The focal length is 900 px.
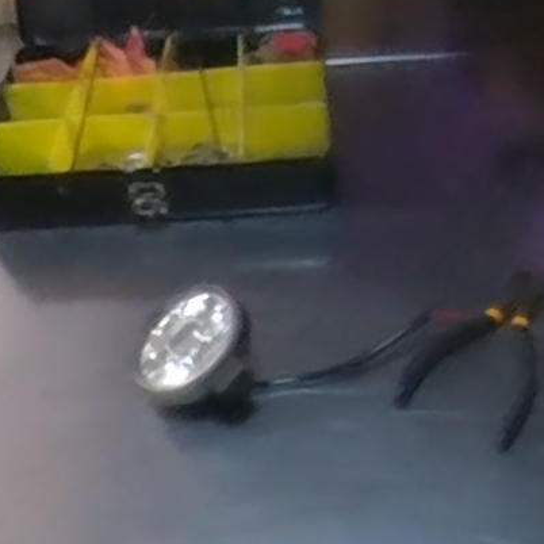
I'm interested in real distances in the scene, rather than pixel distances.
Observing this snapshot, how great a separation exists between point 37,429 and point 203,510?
129mm

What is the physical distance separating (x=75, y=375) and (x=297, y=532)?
0.642 ft

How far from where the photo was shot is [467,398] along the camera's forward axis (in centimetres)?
55.7

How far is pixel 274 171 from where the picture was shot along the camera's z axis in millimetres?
724

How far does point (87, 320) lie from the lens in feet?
2.14

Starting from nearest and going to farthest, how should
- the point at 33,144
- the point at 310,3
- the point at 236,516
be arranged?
the point at 236,516, the point at 33,144, the point at 310,3

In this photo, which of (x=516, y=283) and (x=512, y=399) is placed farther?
(x=516, y=283)

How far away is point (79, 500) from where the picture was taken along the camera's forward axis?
0.54 metres

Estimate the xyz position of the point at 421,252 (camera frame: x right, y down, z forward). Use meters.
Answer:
(0.118, -0.016, 0.713)

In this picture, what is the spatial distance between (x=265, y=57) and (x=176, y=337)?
0.36 metres

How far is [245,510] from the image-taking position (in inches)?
20.60

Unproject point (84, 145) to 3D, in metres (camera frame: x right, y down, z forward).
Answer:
(-0.161, -0.109, 0.769)

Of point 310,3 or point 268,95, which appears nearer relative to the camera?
point 268,95

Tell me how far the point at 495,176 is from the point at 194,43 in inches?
12.46

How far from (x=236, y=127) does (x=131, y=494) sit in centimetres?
32.0

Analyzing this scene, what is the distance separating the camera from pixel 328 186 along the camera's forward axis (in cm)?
72.8

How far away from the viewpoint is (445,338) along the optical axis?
596 mm

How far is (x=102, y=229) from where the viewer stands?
2.343ft

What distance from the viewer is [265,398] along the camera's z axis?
57.2cm

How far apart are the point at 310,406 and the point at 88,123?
33.4 centimetres

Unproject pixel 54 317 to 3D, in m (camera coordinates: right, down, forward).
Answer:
(-0.157, 0.032, 0.658)

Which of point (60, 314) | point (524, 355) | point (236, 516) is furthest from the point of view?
point (60, 314)

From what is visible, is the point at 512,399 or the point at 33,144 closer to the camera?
the point at 512,399
